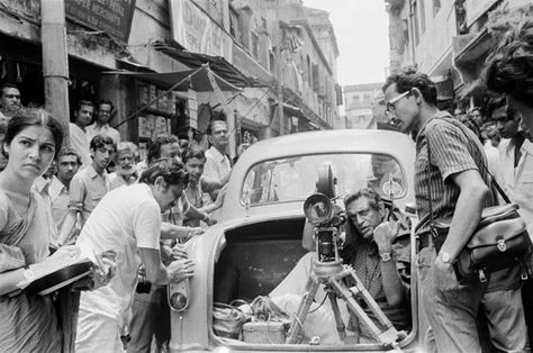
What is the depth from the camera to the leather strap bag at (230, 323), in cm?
355.9
